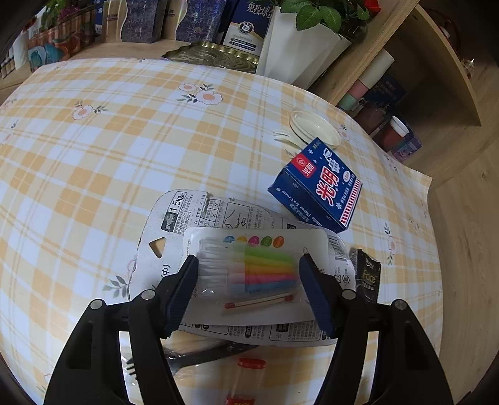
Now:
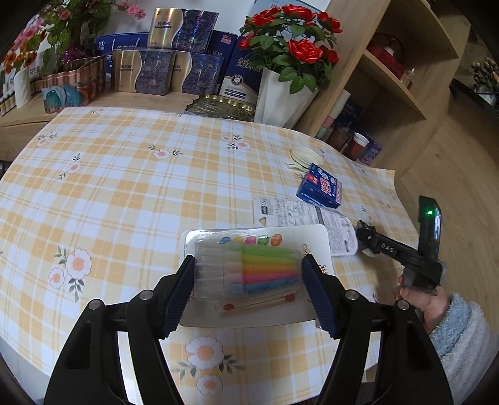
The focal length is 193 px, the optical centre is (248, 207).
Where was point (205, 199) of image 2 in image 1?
[93, 184]
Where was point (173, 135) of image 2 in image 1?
[114, 86]
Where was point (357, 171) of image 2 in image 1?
[388, 167]
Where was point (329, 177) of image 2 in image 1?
[342, 168]
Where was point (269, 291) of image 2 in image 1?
moved
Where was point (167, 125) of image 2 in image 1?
[116, 74]
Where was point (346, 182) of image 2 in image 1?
[371, 180]
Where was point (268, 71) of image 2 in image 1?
[276, 8]
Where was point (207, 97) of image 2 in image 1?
[205, 45]
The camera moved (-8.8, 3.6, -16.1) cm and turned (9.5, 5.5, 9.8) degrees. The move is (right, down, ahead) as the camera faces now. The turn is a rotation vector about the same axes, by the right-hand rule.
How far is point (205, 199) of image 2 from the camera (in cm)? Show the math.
Same point in image 1: (93, 184)
Lens distortion: too large to triangulate
Estimated depth ~ 27.7 cm
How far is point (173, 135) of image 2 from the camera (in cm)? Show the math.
Same point in image 1: (114, 86)
Lens distortion: too large to triangulate
Estimated depth ~ 35.1 cm
